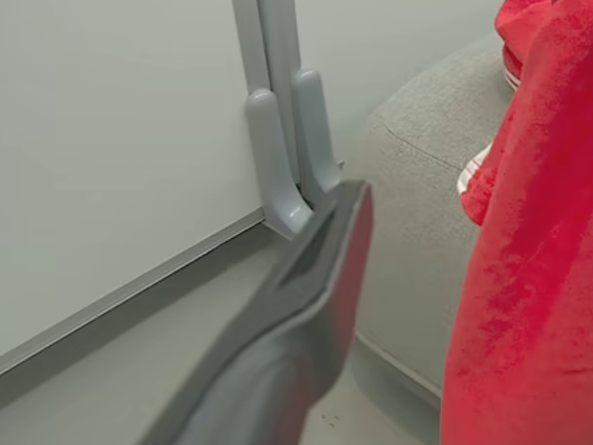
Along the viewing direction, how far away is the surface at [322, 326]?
About 8.5 cm.
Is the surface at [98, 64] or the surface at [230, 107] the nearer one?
The surface at [98, 64].
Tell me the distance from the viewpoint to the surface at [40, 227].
About 69.9 cm.
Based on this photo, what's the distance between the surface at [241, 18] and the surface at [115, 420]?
About 43.4 cm.
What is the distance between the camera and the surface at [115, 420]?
About 73.9 cm.
